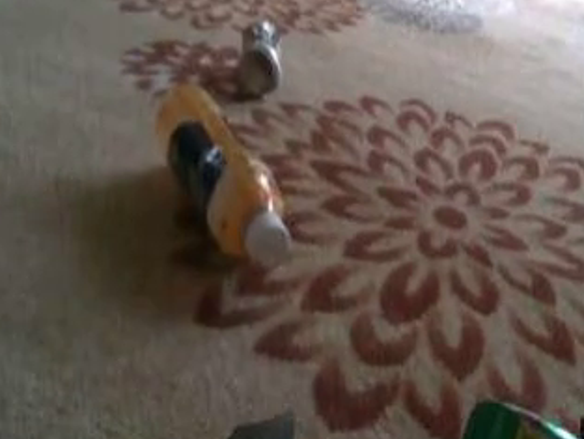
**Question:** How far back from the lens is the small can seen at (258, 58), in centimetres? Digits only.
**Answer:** 81

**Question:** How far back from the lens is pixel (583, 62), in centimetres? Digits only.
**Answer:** 118

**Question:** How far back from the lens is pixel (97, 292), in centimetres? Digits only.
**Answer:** 49

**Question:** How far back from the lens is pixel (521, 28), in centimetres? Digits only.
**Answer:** 134

